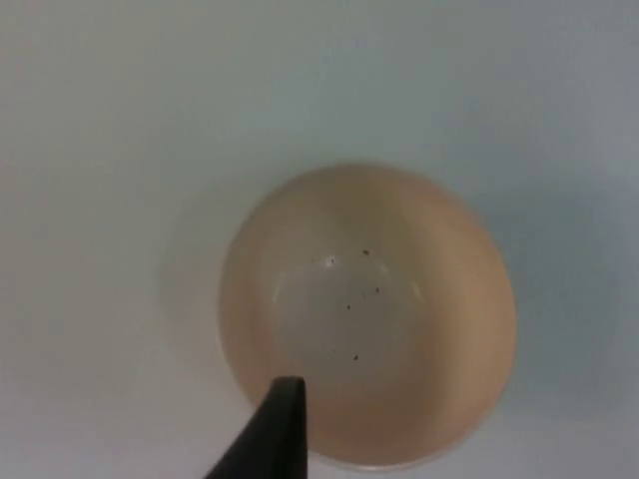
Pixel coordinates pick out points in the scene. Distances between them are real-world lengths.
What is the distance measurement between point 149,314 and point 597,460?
0.27 meters

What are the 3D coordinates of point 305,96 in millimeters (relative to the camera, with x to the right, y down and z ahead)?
(-12, -96, 382)

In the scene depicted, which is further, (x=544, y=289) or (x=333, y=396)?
(x=544, y=289)

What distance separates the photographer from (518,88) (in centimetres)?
42.4

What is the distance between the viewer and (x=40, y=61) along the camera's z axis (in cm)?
34.8

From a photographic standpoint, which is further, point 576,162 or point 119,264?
point 576,162

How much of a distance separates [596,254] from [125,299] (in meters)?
0.29

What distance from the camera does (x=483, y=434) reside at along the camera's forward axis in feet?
1.16

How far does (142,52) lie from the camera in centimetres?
36.4

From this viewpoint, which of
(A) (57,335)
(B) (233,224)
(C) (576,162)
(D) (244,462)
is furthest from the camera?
(C) (576,162)

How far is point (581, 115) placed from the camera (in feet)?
1.41

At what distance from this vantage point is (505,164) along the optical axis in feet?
1.33

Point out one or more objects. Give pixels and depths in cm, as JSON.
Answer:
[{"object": "bowl", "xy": [366, 315], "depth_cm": 35.2}]

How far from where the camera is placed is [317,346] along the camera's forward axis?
1.118 feet

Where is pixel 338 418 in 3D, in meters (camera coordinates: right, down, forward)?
(0.008, 0.087, 0.318)

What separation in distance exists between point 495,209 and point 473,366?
11.5cm

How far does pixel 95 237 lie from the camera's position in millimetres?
327

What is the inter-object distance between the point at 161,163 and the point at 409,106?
16.3 centimetres
